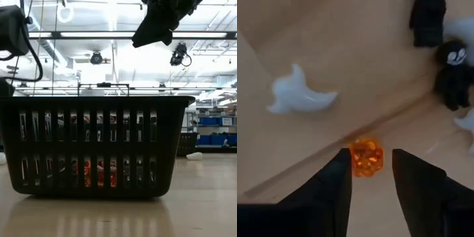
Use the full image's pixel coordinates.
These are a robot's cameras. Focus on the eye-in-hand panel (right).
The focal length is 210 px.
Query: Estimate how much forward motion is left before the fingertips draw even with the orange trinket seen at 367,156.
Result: 1.0 cm
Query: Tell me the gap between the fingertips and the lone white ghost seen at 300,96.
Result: 5.0 cm
